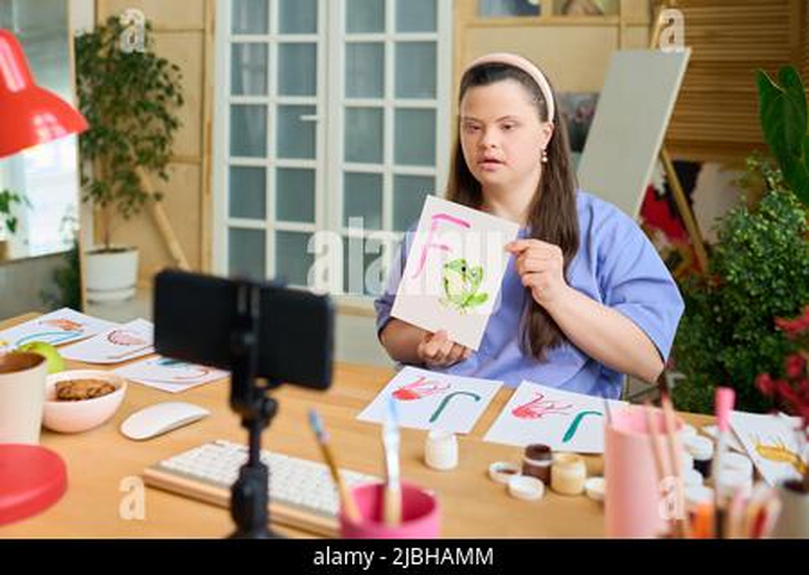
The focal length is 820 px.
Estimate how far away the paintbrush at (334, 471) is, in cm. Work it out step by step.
Edge pixels: (309, 410), (354, 521)
Real span parallel to the image plane ≈ 10.3 cm
Apparent span = √((354 − 309)² + (521 − 410)²) = 120 px
Distance from the camera = focal length × real span ÷ apparent span = 820 × 10.3 ÷ 120 = 70.4 cm
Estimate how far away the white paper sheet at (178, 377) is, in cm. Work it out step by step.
Edge pixels: (114, 369), (228, 375)
Real span parallel to the image plane ≈ 20.9 cm
Apparent span = √((228 − 114)² + (375 − 369)²) = 114 px
Distance from the camera = focal length × real span ÷ apparent span = 820 × 20.9 ÷ 114 = 150.3 cm
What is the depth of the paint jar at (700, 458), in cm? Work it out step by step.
Edge pixels: (691, 435), (708, 477)
Real span parallel to the image plane ≈ 5.9 cm
Apparent span = √((708 − 691)² + (477 − 435)²) = 45 px
Distance from the camera = focal length × real span ÷ apparent span = 820 × 5.9 ÷ 45 = 107.5 cm
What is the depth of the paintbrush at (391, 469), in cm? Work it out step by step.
Edge pixels: (390, 396), (392, 526)
Real span parallel to the image plane ≈ 11.2 cm
Apparent span = √((392 − 390)² + (526 − 396)²) = 130 px
Distance from the camera = focal length × real span ÷ apparent span = 820 × 11.2 ÷ 130 = 70.6 cm
